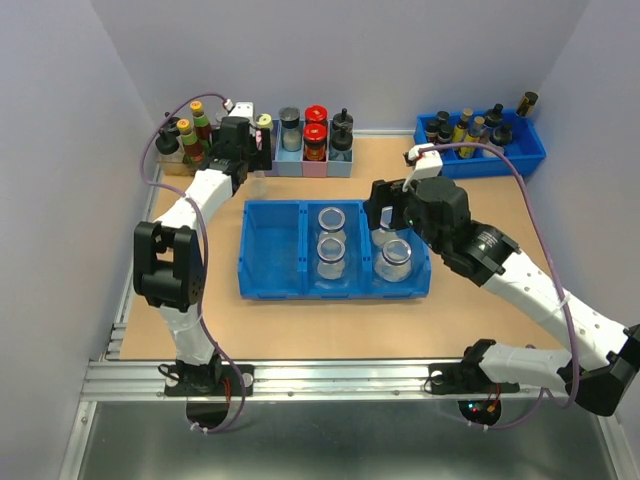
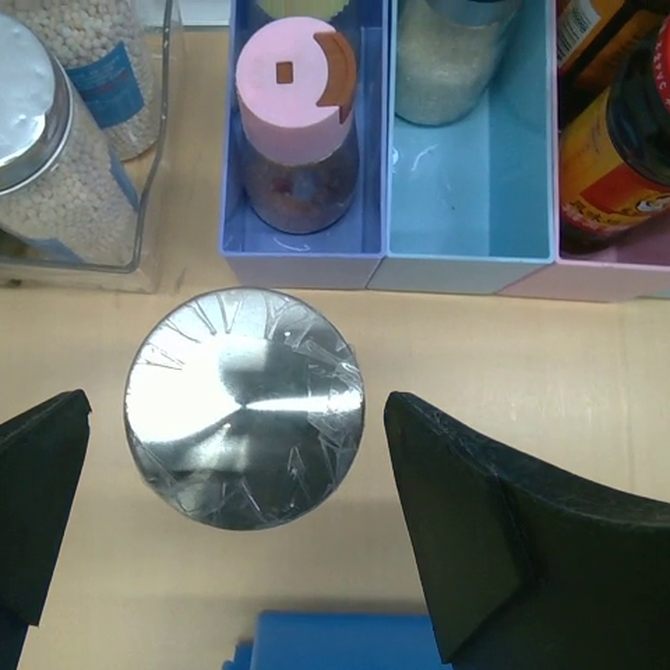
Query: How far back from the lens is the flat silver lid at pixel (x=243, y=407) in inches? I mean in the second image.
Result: It's 5.9 in away.
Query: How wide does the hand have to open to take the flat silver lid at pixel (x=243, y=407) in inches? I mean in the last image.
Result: I'd estimate 2.6 in.
